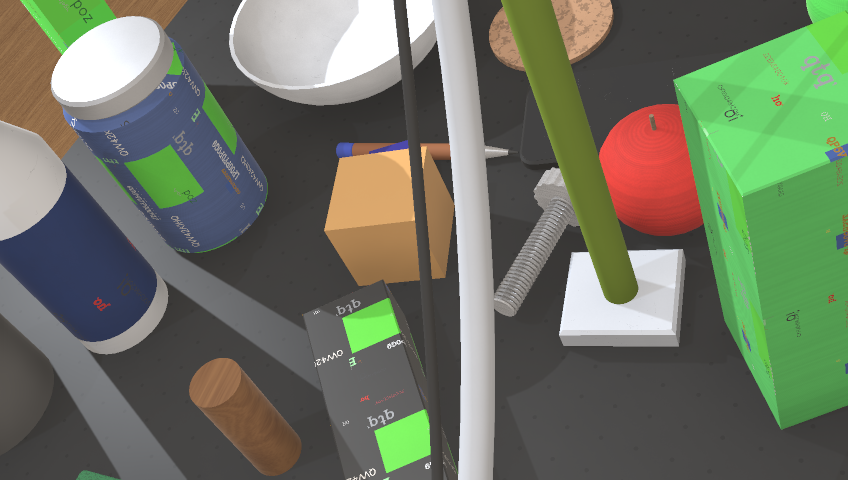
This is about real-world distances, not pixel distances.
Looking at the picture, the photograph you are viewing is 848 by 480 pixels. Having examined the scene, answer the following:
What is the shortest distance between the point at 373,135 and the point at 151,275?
0.175 metres

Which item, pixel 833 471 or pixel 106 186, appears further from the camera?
pixel 106 186

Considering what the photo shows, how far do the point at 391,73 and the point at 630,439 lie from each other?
11.74 inches

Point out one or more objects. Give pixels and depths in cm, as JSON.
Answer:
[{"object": "bolt", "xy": [537, 243], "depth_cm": 62.3}, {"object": "cube", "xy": [387, 217], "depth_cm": 63.1}]

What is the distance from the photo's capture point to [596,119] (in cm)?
69.1

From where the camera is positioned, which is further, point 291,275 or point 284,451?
point 291,275

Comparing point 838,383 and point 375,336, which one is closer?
point 838,383

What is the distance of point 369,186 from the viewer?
2.134 ft

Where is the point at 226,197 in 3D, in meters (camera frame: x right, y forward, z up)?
(-0.126, 0.711, 0.027)

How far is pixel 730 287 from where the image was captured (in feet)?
1.704

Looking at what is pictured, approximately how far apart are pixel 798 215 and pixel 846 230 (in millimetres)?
27

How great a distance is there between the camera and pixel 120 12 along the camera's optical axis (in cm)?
259.3

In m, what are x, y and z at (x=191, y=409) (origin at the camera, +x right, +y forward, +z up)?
(-0.138, 0.664, -0.101)

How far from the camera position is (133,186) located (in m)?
0.688

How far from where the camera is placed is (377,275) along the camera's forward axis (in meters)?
0.670

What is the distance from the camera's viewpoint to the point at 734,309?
53.4 centimetres

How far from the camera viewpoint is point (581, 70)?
2.406ft

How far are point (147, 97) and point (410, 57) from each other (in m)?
0.356
